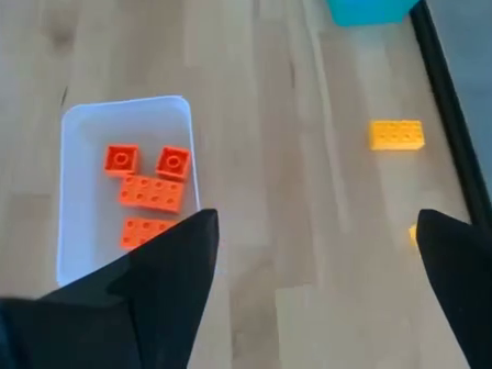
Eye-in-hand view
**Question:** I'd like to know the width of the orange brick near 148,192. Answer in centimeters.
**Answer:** about 3.3 cm

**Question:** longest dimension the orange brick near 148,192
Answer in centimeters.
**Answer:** about 6.6 cm

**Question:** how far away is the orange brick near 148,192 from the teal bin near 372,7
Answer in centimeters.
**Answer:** about 37.9 cm

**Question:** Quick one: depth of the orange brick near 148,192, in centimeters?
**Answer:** about 38.3 cm

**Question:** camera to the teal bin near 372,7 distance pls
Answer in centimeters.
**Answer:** about 48.8 cm

